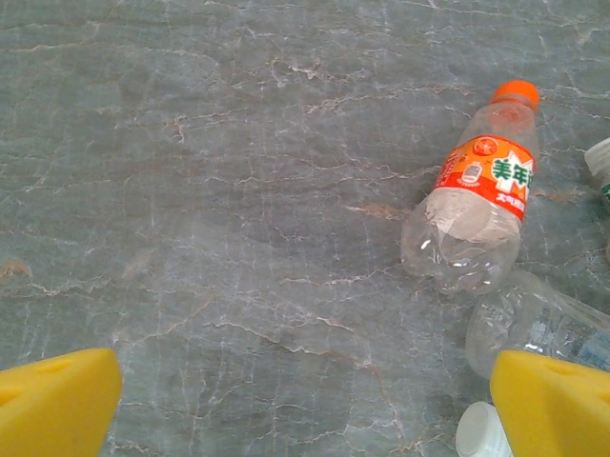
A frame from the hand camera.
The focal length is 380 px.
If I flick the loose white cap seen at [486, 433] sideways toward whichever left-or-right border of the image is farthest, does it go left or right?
left
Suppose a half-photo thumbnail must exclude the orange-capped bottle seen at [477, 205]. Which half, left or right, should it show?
left
